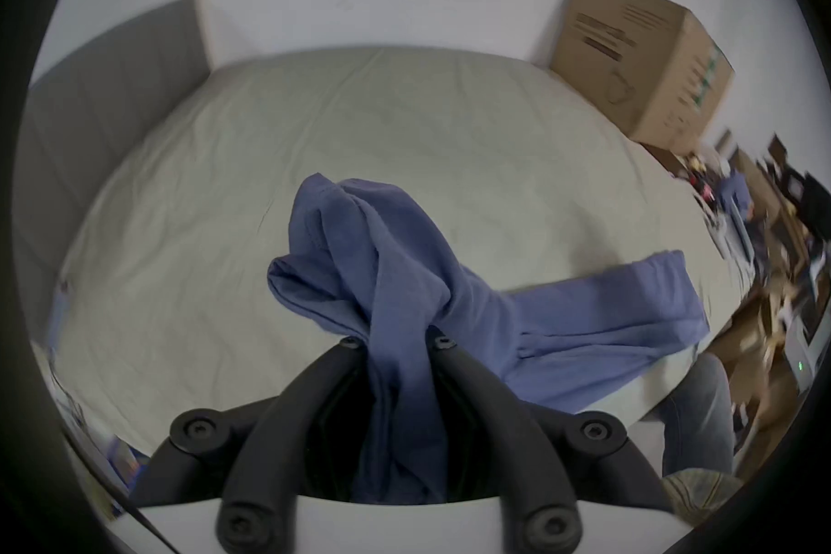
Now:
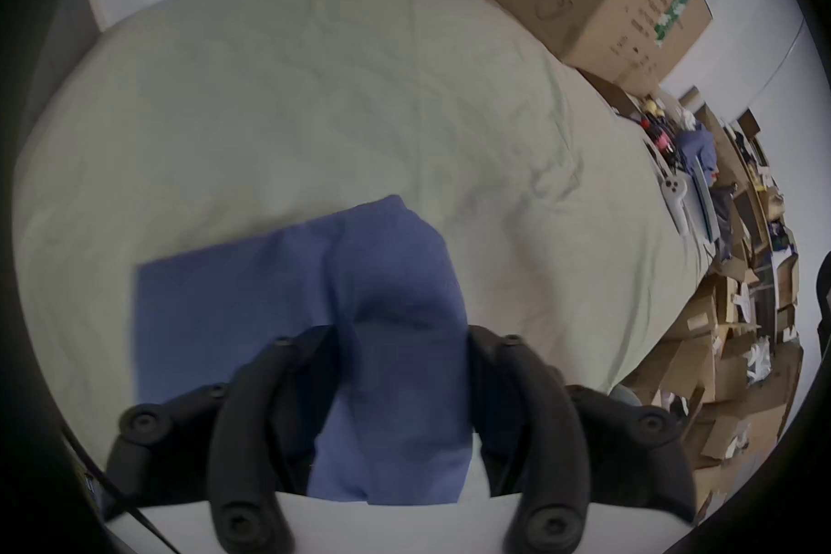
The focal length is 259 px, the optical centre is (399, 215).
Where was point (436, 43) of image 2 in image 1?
[561, 138]
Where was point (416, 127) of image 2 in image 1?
[578, 202]
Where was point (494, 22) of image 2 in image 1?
[582, 112]
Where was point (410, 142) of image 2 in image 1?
[579, 211]
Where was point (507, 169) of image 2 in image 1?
[625, 226]
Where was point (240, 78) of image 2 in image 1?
[455, 156]
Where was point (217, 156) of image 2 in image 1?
[475, 212]
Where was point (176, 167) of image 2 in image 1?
[441, 216]
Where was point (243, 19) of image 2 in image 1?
[414, 101]
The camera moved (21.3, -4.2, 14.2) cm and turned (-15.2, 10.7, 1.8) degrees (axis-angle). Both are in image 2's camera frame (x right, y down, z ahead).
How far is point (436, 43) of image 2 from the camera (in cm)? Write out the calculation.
In image 1: (561, 138)
Lens distortion: too large to triangulate
Depth ≈ 36.3 cm
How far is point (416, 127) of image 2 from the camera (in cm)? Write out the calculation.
In image 1: (578, 202)
Lens distortion: too large to triangulate
Depth ≈ 26.3 cm
